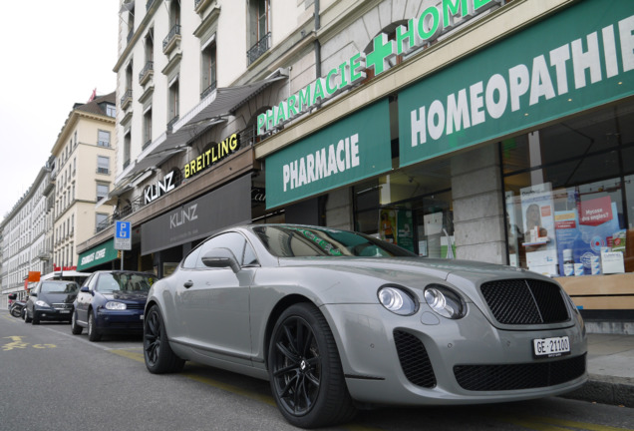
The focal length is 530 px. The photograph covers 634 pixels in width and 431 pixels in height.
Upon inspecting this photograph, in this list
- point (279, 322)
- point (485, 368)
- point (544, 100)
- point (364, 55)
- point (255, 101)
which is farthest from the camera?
point (255, 101)

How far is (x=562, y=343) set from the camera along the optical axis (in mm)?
3076

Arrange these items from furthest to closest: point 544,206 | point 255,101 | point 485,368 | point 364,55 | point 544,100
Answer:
point 255,101, point 364,55, point 544,206, point 544,100, point 485,368

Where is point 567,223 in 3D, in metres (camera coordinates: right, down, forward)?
(3.72, 0.13, 7.83)

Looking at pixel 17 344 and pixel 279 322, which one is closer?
pixel 279 322

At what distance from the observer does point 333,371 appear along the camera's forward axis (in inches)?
119

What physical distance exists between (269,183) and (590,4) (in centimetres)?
749

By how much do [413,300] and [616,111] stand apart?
5899 millimetres

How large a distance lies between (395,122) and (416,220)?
7.15 feet

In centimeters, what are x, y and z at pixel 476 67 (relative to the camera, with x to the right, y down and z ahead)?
(214, -198, 707)

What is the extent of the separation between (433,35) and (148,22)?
69.9 ft

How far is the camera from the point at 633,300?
6.86 metres

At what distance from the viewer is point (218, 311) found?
438cm

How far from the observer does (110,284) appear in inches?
415

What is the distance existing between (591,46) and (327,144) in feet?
16.9

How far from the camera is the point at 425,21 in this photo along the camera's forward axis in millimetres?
9000

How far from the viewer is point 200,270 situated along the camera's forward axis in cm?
495

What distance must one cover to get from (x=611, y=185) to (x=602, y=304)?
1661 mm

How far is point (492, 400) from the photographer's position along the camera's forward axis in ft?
9.12

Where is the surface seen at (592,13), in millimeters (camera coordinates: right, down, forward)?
(3034, -2222, 5812)

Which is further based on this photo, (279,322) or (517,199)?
(517,199)

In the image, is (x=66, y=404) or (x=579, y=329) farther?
(x=66, y=404)

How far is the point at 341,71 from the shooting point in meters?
10.6
